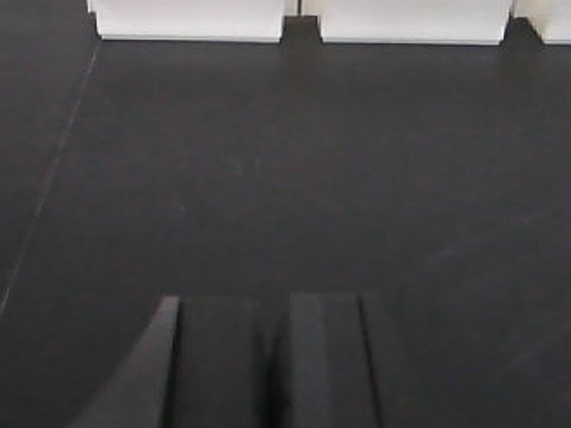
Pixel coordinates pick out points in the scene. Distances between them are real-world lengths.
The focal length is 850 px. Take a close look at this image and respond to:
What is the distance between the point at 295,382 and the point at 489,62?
521 mm

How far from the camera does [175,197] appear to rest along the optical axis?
431 mm

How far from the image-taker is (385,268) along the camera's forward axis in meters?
0.39

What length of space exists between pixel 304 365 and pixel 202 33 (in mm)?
519

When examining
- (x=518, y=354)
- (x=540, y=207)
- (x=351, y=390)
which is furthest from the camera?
(x=540, y=207)

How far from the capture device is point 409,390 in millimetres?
94

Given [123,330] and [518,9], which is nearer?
[123,330]

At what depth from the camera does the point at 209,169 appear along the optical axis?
454mm

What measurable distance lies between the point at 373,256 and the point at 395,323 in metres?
0.04

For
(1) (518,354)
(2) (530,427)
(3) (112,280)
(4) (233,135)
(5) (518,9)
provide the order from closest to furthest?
(2) (530,427) → (1) (518,354) → (3) (112,280) → (4) (233,135) → (5) (518,9)

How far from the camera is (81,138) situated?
1.556 feet

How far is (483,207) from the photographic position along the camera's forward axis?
1.425 ft

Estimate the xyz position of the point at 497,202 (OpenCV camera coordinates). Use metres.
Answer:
(0.108, -0.006, 0.439)

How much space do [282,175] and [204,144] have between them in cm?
5.3

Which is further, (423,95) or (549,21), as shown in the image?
(549,21)

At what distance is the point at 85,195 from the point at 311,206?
0.11m

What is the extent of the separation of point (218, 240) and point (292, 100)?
149mm

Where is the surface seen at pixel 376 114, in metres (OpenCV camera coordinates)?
(0.055, -0.060, 0.512)

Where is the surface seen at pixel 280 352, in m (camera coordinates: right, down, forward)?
(-0.001, 0.016, 0.099)

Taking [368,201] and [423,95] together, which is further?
[423,95]

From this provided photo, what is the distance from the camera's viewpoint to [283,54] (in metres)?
0.58

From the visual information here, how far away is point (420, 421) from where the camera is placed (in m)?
0.09

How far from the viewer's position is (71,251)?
39.3 centimetres
